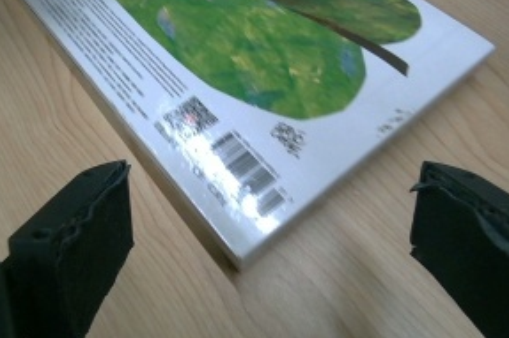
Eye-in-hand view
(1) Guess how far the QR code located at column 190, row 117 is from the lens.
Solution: 139 mm
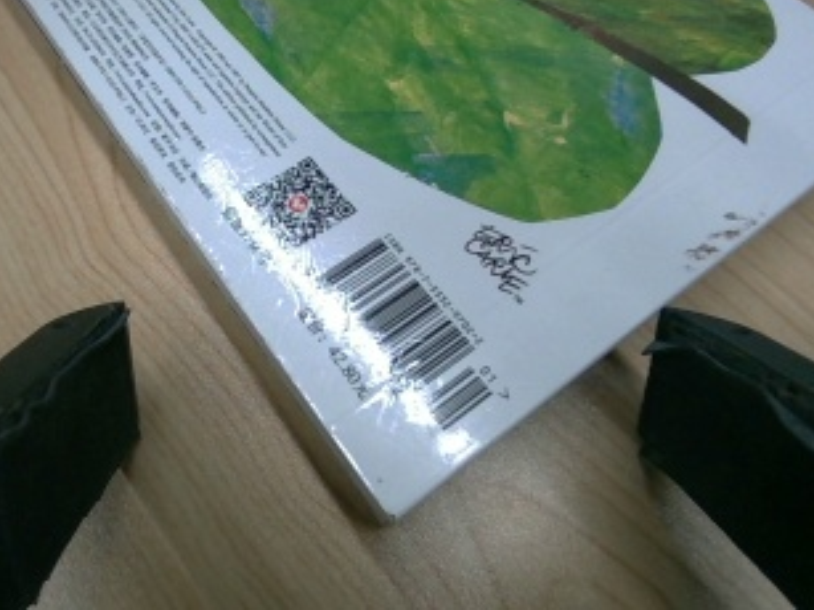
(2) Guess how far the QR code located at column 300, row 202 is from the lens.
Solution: 92 mm
